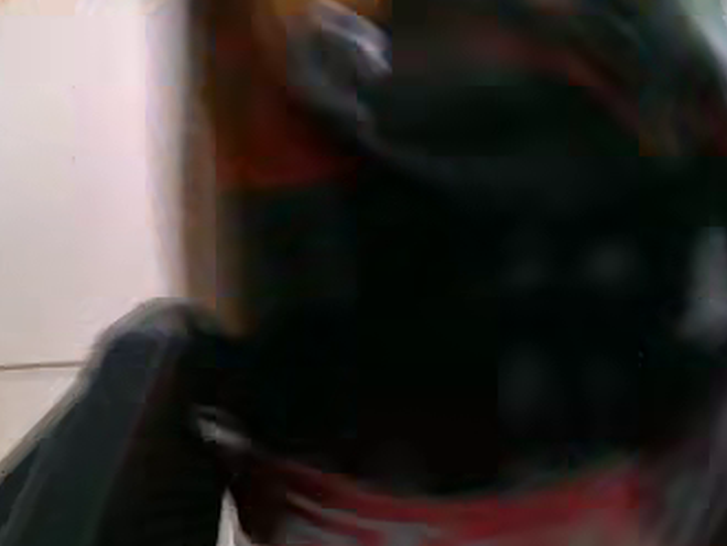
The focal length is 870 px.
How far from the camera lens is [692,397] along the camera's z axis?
0.064 metres

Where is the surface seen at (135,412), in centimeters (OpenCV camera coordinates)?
(-1.8, 1.1, 6.9)

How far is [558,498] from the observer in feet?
0.203

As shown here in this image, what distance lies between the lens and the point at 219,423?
0.077 m

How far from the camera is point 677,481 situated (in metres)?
0.065

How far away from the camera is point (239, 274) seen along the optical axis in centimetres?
6.7

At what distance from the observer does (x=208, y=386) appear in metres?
0.077

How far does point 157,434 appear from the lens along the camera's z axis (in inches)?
2.75

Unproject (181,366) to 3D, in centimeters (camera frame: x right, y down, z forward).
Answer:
(-1.6, 0.8, 7.6)

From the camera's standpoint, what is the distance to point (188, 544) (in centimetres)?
7.4

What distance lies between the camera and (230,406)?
7.3cm

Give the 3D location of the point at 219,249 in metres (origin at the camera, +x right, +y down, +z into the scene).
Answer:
(-0.011, -0.002, 0.068)
